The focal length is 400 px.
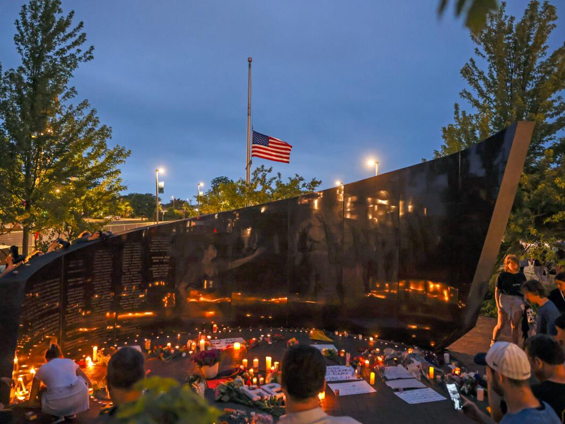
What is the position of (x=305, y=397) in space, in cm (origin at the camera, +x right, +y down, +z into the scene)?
(14, 111, 236)

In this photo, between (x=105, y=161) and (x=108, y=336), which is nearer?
(x=108, y=336)

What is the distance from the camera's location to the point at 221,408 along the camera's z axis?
597 cm

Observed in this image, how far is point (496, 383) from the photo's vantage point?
113 inches

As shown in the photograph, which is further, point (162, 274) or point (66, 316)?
point (162, 274)

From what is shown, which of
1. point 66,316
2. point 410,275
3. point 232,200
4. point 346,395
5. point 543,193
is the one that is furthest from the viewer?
point 232,200

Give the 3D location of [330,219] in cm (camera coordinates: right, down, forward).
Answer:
(132, 20, 1086)

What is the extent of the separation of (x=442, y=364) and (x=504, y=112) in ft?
41.4

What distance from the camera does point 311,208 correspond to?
11072 millimetres

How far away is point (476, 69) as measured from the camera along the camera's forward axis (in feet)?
58.3

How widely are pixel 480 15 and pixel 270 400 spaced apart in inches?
228

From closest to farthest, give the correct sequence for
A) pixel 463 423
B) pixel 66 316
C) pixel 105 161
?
pixel 463 423
pixel 66 316
pixel 105 161

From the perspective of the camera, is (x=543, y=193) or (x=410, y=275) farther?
(x=543, y=193)

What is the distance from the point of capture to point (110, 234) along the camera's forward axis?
30.5 feet

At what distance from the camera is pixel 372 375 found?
7.08 metres

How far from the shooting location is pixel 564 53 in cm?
1565

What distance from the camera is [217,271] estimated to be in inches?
442

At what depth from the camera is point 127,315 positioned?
9.75 metres

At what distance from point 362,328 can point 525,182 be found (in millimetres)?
8660

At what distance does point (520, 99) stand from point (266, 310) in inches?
505

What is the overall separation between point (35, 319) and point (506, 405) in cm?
699

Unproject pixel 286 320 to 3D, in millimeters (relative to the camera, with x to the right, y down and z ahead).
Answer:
(122, 3079, 11226)

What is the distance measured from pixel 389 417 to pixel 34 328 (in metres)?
5.89
